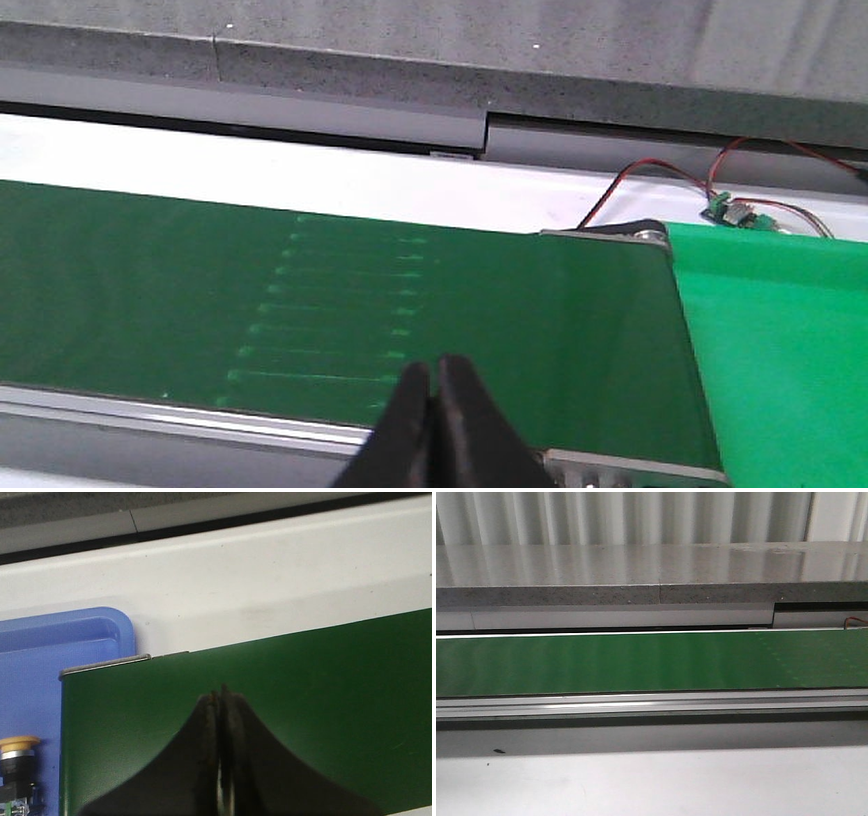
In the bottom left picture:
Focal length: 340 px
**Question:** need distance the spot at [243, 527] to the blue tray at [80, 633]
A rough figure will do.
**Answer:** 24 cm

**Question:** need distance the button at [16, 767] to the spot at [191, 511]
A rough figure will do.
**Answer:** 32 cm

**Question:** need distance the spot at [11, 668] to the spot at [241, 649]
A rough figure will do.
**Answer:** 25 cm

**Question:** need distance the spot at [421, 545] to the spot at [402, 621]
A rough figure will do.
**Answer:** 16 cm

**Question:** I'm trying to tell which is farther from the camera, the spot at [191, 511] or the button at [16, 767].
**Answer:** The spot at [191, 511] is further.

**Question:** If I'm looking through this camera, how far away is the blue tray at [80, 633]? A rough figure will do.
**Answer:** Depth: 37 cm.

